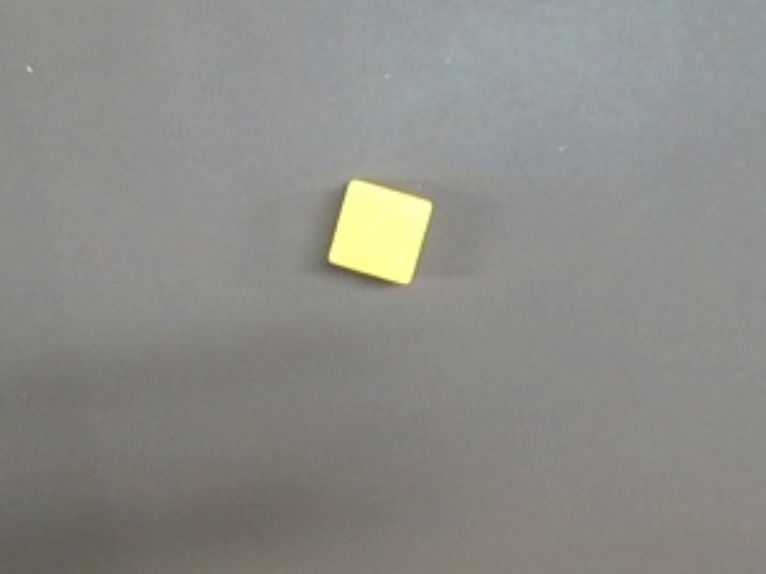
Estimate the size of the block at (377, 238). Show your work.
Real size ≈ 5.4 cm
Endpoints: (367, 276), (392, 188)
Apparent size = √((392 - 367)² + (276 - 188)²) = 91 px
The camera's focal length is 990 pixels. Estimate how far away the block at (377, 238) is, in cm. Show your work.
Distance from the camera = focal length · real size / apparent size = 990 · 5.4 / 91 = 58.7 cm
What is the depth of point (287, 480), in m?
0.657
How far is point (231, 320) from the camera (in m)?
0.633
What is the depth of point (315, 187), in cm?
61.6
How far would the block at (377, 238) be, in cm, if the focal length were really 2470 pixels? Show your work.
Distance from the camera = focal length · real size / apparent size = 2470 · 5.4 / 91 = 146.6 cm
